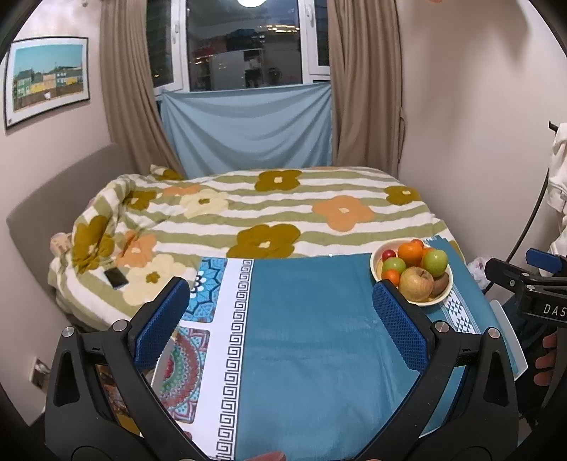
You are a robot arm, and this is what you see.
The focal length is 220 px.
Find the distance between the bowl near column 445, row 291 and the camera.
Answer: 0.334 m.
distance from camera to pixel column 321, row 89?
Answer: 1.405 m.
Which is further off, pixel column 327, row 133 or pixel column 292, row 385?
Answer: Pixel column 327, row 133.
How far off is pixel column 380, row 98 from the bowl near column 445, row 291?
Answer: 1.441 m.
